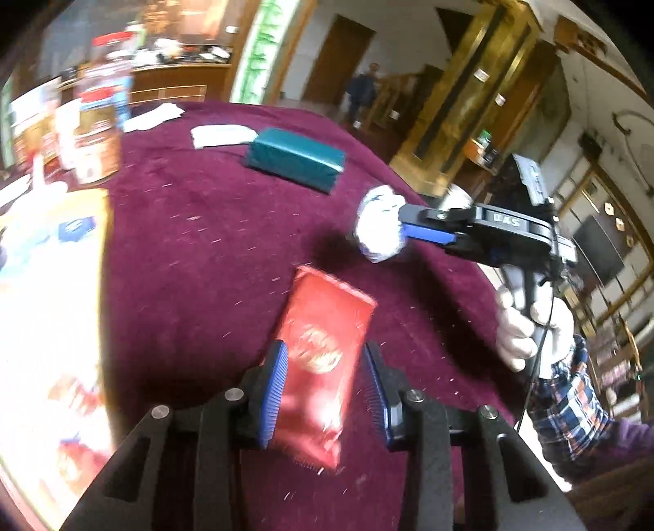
Along the camera's viewing axis, point (136, 248) is 8 inches out.
In this image, the depth of point (469, 123) is roughly 63 inches.
The difference in camera distance, point (385, 91) minus point (379, 396), is 94 inches.
In camera coordinates, point (155, 160) has a depth of 12 inches.
Measured in 3D, the distance from point (385, 91) to point (155, 160) is 130 inches.
The scene depth at point (338, 408) is 6 inches.
